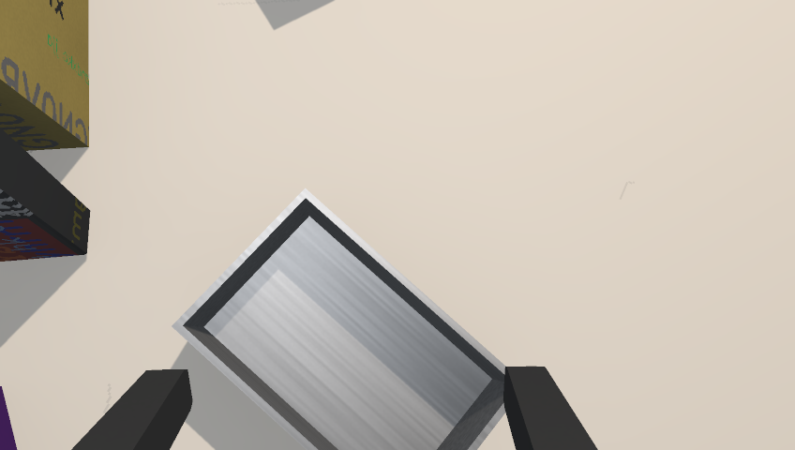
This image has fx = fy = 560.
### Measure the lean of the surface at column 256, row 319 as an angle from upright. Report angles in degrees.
90

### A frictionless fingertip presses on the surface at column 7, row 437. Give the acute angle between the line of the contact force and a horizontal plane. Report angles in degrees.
0

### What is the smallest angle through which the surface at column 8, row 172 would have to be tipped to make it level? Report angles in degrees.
90

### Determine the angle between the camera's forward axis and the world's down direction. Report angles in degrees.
13

